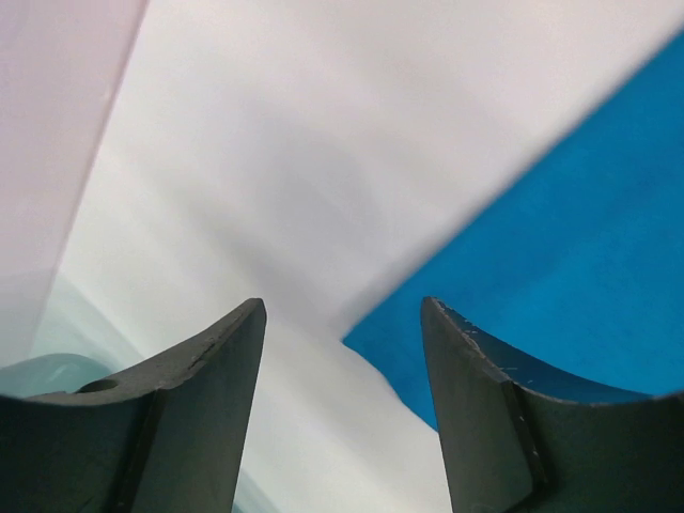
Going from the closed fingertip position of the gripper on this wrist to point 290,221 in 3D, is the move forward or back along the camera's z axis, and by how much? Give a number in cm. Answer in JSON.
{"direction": "forward", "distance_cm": 4.5}

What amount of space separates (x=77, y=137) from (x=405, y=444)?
236mm

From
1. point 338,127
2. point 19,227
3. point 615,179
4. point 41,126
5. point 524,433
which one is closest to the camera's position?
point 524,433

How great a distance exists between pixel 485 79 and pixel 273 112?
0.297 feet

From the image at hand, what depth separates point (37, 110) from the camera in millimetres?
202

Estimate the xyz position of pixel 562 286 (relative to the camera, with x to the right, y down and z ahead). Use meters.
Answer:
(0.081, 0.010, 0.154)

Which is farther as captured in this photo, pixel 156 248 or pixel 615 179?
pixel 156 248

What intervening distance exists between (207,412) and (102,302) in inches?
8.64

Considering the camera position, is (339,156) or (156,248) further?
(156,248)

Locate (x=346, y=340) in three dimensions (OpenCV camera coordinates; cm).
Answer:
(0.1, 3.8, 19.9)

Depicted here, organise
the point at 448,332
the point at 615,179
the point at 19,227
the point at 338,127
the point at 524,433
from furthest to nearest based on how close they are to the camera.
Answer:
the point at 19,227, the point at 338,127, the point at 615,179, the point at 448,332, the point at 524,433

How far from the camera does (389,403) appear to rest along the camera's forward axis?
7.84 inches

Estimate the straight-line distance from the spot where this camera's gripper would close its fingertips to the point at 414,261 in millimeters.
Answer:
44

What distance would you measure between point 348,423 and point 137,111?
0.196 m

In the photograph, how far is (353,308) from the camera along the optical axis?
19.3 centimetres

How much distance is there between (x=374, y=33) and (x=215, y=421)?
0.478 feet

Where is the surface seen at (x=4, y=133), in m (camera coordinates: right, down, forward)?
(-0.163, -0.060, 0.197)

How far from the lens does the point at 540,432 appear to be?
6.3 centimetres

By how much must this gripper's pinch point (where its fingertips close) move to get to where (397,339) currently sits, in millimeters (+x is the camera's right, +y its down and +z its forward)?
(25, 18, 38)

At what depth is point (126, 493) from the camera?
64 mm

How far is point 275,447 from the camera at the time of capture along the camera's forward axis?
0.785 feet

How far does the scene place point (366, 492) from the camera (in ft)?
0.724

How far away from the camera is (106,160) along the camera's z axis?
237mm

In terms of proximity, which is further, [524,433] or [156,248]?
[156,248]

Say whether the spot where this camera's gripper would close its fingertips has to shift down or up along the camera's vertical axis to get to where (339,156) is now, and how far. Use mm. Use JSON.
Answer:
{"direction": "up", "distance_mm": 61}

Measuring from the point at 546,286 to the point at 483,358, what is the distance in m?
0.080

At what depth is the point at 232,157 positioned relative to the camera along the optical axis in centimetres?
19.9
